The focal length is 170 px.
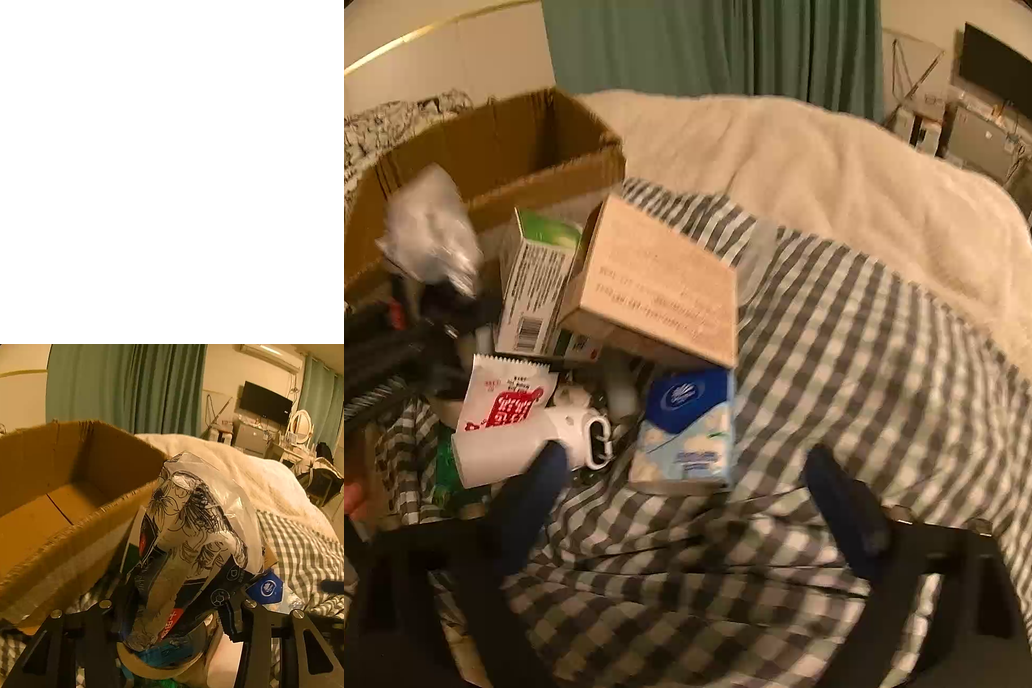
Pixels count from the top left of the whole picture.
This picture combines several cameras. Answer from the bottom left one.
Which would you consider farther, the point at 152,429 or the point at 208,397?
the point at 152,429

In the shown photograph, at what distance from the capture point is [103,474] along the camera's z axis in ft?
1.044

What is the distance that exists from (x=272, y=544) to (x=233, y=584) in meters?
0.231

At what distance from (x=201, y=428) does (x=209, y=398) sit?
0.446 metres

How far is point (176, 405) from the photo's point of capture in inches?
77.14

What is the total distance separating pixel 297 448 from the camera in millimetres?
1659

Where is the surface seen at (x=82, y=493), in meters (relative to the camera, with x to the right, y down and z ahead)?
(-0.188, -0.049, 0.323)

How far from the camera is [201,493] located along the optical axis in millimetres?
71

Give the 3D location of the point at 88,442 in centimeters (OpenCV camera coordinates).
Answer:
(-16.8, -15.2, 29.6)

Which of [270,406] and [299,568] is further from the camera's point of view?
[270,406]

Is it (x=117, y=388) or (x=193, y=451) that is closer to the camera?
(x=193, y=451)

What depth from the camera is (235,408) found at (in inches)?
71.28

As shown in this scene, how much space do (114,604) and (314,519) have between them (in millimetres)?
567

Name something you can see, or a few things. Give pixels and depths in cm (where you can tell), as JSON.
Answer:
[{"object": "TV", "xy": [265, 406], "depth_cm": 165.8}, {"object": "round mirror", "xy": [300, 423]}, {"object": "open cardboard box", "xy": [44, 504], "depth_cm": 26.2}, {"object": "tape roll", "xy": [166, 663]}]

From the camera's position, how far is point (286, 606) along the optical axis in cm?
16.2

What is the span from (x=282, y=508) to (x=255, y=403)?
2.076m

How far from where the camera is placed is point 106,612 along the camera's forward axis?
0.224ft

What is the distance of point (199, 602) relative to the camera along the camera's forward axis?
0.244 ft
